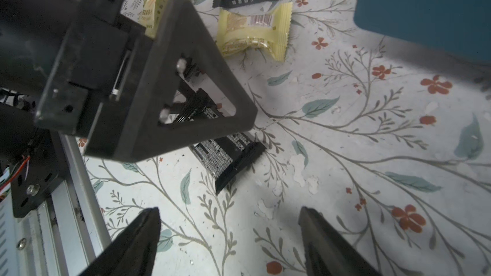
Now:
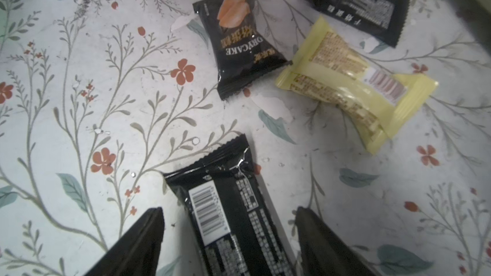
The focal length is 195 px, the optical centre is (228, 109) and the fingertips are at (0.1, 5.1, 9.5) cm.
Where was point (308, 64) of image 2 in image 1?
[225, 36]
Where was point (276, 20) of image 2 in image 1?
[209, 27]
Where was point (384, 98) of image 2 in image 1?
[262, 27]
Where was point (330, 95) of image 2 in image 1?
[239, 43]
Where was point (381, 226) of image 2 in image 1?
[300, 95]
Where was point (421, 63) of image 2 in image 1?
out of view
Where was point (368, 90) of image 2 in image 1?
[252, 28]
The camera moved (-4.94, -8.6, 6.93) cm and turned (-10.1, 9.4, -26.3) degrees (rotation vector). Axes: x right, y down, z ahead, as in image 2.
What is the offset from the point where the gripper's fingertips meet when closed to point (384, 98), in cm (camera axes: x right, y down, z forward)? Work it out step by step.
Same point in image 1: (262, 27)
Lens distortion: small
Without the rotation = (262, 27) rotated by (10.1, -9.4, 26.3) degrees = (275, 6)
Shift in x = 275 - 384 = -109 px
Pixels from centre = 275 - 228 = 47 px
Depth = (focal length * move right - pixels from centre * move ahead) / shift = (195 * (-4.94) - 47 * 6.93) / (-109) = (-963.3 - 325.71) / (-109) = -1289.01 / (-109) = 11.8 cm
Right of the camera = (x - centre x) * depth / focal length = (384 - 228) * 11.8 / 195 = 9.4 cm
Down from the camera = (y - centre y) * depth / focal length = (98 - 109) * 11.8 / 195 = -0.7 cm
From the fingertips = (right, down, depth) - fingertips = (9.4, -0.7, 11.8) - (0.1, 5.1, 9.5) = (9.3, -5.8, 2.3) cm
Would the fingertips close on that exact spot? no
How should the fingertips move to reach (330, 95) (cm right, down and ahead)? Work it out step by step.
Same point in image 1: (239, 43)
Lens distortion: small
Without the rotation = (239, 43) rotated by (10.1, -9.4, 26.3) degrees = (246, 9)
Shift in y = 9 - 95 = -86 px
Pixels from centre = 9 - 109 = -100 px
Depth = (focal length * move down - pixels from centre * move ahead) / shift = (195 * (-8.6) - (-100) * 6.93) / (-86) = (-1677 - (-693)) / (-86) = -984 / (-86) = 11.4 cm
Right of the camera = (x - centre x) * depth / focal length = (330 - 228) * 11.4 / 195 = 6.0 cm
Down from the camera = (y - centre y) * depth / focal length = (95 - 109) * 11.4 / 195 = -0.8 cm
From the fingertips = (right, down, depth) - fingertips = (6.0, -0.8, 11.4) - (0.1, 5.1, 9.5) = (5.9, -5.9, 1.9) cm
Would the fingertips close on that exact spot? no
